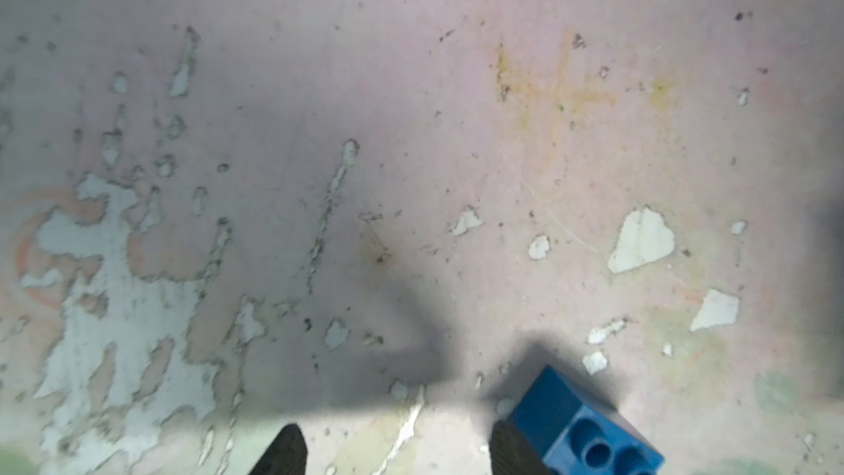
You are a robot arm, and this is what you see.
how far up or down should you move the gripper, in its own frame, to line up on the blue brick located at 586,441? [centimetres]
0.2 centimeters down

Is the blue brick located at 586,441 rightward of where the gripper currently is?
yes

